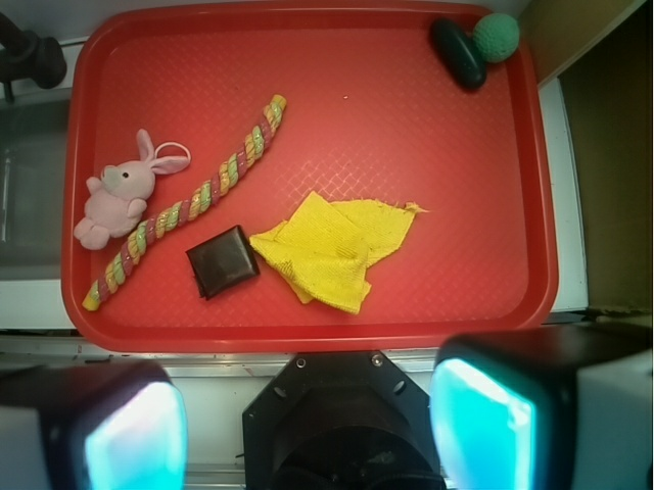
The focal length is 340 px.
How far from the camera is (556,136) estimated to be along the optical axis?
311mm

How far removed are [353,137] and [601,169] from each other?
9.21 inches

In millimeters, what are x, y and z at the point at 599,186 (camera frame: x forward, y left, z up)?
(294, -271, 60)

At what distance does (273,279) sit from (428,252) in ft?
0.444

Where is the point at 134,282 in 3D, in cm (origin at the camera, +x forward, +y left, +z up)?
(27.8, 14.8, -2.7)

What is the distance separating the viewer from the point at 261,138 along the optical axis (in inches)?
11.01

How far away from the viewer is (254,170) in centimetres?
29.0

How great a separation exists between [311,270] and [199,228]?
0.347 feet

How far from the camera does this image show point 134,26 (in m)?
0.293

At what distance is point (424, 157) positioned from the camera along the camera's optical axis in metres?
0.298

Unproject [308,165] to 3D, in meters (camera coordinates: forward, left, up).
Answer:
(0.292, 0.002, 0.073)

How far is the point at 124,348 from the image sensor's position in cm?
26.2

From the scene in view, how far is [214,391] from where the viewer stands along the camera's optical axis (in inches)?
10.81

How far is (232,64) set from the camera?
0.975ft

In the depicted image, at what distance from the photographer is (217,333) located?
271mm

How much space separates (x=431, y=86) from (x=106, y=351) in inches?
14.63

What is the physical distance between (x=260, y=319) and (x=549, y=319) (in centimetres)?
26.4

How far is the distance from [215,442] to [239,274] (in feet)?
0.482
